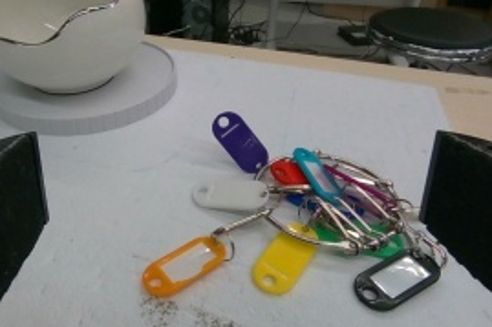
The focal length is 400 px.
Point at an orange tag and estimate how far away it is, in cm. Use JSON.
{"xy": [196, 258], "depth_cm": 21.1}
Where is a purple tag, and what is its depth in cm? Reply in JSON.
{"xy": [235, 136], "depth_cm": 26.4}
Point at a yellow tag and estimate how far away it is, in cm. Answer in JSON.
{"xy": [286, 258], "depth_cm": 20.9}
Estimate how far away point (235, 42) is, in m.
2.055
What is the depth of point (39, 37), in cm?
36.1
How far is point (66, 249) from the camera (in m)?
0.218
